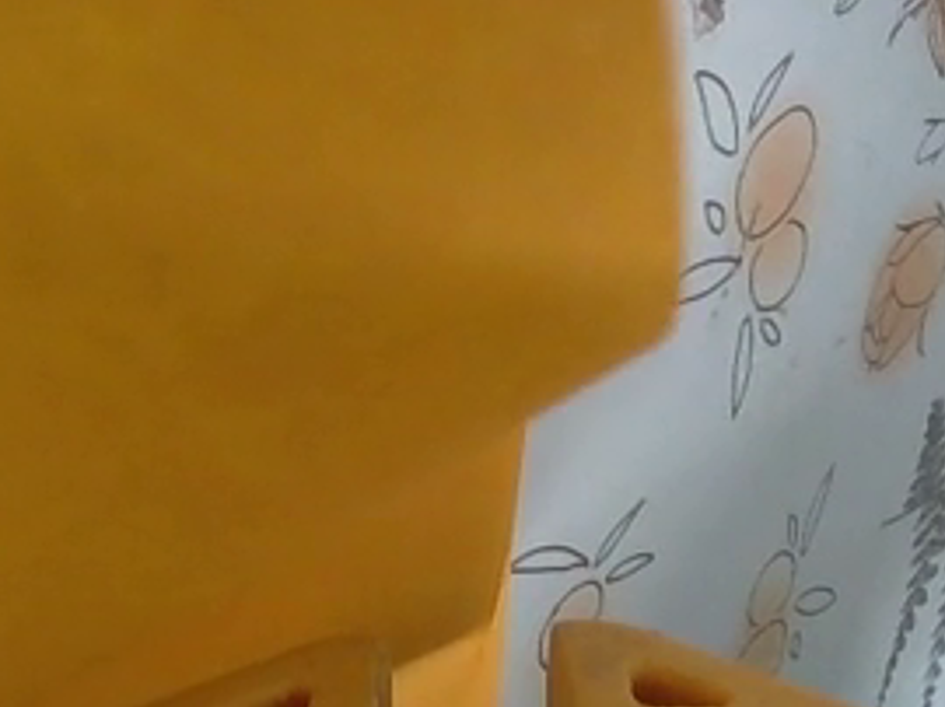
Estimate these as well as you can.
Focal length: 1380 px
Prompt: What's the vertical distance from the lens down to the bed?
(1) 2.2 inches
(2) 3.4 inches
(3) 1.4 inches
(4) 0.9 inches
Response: 1

